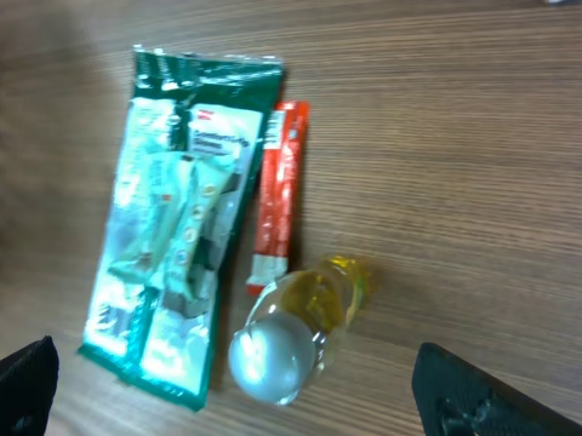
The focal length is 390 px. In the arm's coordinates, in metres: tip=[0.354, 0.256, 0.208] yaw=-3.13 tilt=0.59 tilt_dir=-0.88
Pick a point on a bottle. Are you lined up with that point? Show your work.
Bottle: pixel (285, 343)
Spot straight below the gripper: (313, 297)
Error right in the image ≈ -0.004 m
Error up in the image ≈ -0.012 m
Image right, in the arm's axes = (cos(yaw), sin(yaw)) = (cos(-3.13), sin(-3.13)) = (-1.000, -0.012)
Image up, in the arm's axes = (-sin(yaw), cos(yaw)) = (0.012, -1.000)
Move = error right * image right + error up * image up = -0.004 * (-1.000, -0.012) + (-0.012) * (0.012, -1.000) = (0.004, 0.012) m
New position = tip + move = (0.354, 0.256) + (0.004, 0.012) = (0.358, 0.268) m
Distance to move = sqrt(0.004^2 + 0.012^2) = 0.013 m
Lined up (within 0.02 m)? 0.013 < 0.02, so yes
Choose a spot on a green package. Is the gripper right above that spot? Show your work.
Green package: pixel (205, 97)
Spot straight below the gripper: (313, 297)
Error right in the image ≈ -0.114 m
Error up in the image ≈ 0.139 m
Image right, in the arm's axes = (cos(yaw), sin(yaw)) = (cos(-3.13), sin(-3.13)) = (-1.000, -0.012)
Image up, in the arm's axes = (-sin(yaw), cos(yaw)) = (0.012, -1.000)
Move = error right * image right + error up * image up = -0.114 * (-1.000, -0.012) + 0.139 * (0.012, -1.000) = (0.116, -0.138) m
New position = tip + move = (0.354, 0.256) + (0.116, -0.138) = (0.470, 0.118) m
Distance to move = sqrt(0.116^2 + (-0.138)^2) = 0.180 m
Lined up (within 0.02 m)? 0.180 >= 0.02, so no
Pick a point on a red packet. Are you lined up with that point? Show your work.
Red packet: pixel (285, 132)
Spot straight below the gripper: (313, 297)
Error right in the image ≈ -0.046 m
Error up in the image ≈ 0.105 m
Image right, in the arm's axes = (cos(yaw), sin(yaw)) = (cos(-3.13), sin(-3.13)) = (-1.000, -0.012)
Image up, in the arm's axes = (-sin(yaw), cos(yaw)) = (0.012, -1.000)
Move = error right * image right + error up * image up = -0.046 * (-1.000, -0.012) + 0.105 * (0.012, -1.000) = (0.047, -0.104) m
New position = tip + move = (0.354, 0.256) + (0.047, -0.104) = (0.401, 0.152) m
Distance to move = sqrt(0.047^2 + (-0.104)^2) = 0.114 m
Lined up (within 0.02 m)? 0.114 >= 0.02, so no
